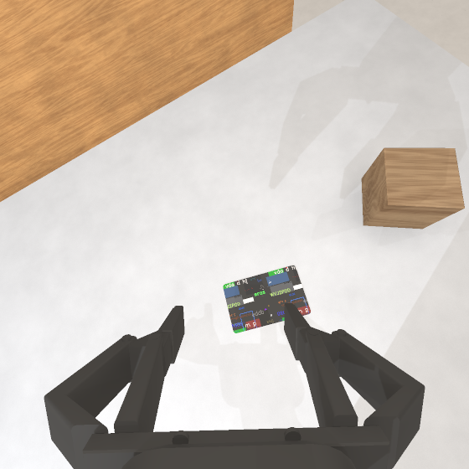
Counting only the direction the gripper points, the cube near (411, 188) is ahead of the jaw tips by 6.2 cm.
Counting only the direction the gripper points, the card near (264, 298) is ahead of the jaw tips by 9.2 cm.
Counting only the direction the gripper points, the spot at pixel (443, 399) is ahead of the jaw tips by 3.2 cm.
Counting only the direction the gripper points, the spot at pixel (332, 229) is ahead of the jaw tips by 11.5 cm.
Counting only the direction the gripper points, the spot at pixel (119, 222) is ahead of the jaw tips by 16.5 cm.
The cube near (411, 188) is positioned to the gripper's right.
